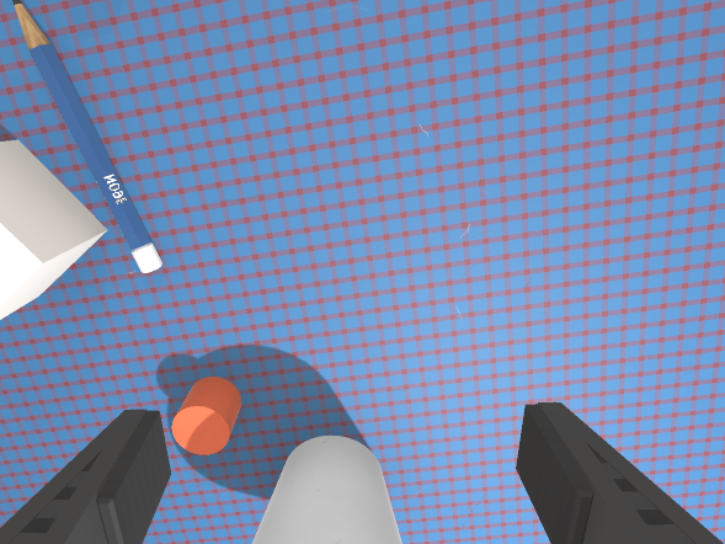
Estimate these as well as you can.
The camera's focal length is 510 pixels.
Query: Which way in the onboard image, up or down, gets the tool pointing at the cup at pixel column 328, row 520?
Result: down
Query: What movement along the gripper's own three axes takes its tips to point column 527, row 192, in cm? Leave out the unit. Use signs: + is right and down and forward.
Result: [8.3, -1.5, 14.7]
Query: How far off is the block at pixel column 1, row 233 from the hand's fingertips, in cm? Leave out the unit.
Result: 15.9
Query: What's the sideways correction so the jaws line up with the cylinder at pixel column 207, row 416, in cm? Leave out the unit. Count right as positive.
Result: -6.1
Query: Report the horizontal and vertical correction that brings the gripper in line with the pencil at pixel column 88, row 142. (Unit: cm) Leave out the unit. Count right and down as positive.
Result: [-10.5, -3.7]
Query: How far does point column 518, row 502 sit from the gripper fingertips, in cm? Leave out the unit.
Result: 23.3
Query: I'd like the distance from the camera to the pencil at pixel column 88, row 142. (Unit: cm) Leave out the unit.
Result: 21.2
